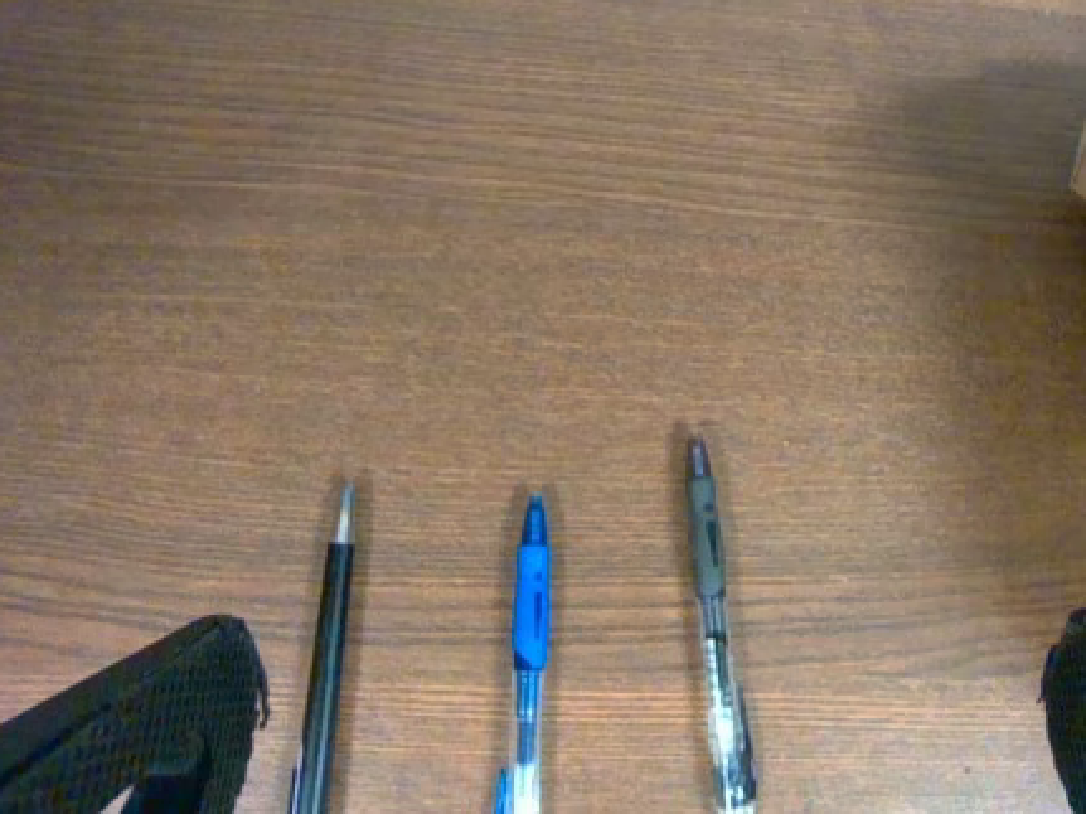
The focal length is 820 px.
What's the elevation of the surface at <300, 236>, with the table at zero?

0.00 m

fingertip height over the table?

0.20 m

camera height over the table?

0.30 m

